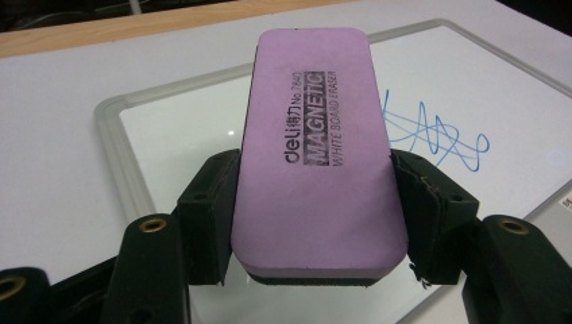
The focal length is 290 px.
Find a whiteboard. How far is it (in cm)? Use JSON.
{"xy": [478, 112], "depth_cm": 28.5}
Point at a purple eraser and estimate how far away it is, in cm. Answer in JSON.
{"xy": [319, 226], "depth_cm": 7.9}
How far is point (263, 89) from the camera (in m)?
0.105
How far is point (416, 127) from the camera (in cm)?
26.2
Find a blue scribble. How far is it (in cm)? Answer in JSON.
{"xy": [437, 134], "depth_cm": 25.9}
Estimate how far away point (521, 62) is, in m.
0.363
